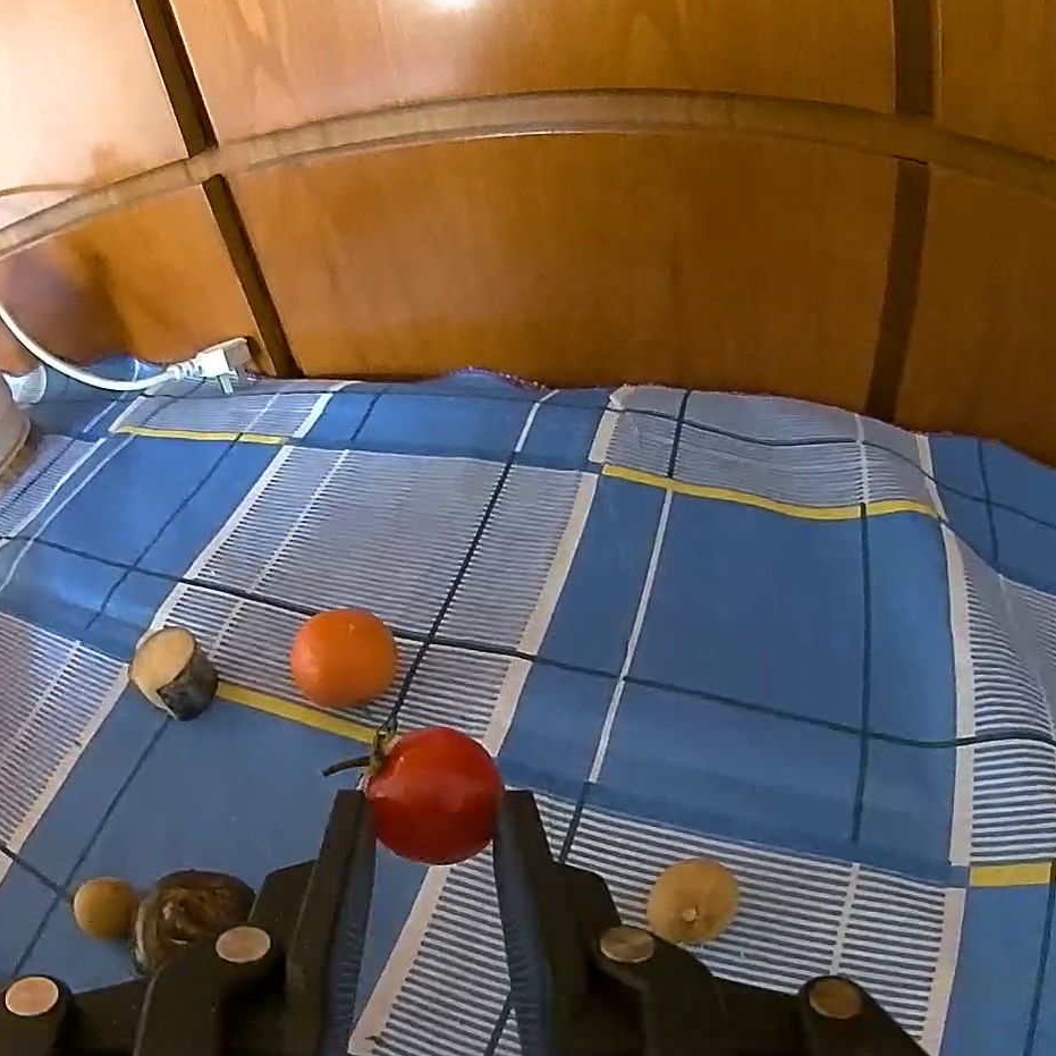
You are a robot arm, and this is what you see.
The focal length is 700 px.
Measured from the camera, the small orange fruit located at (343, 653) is 241 millimeters away.
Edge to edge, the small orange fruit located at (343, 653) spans 38 millimeters.
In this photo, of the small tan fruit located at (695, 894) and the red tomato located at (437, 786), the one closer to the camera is the red tomato.
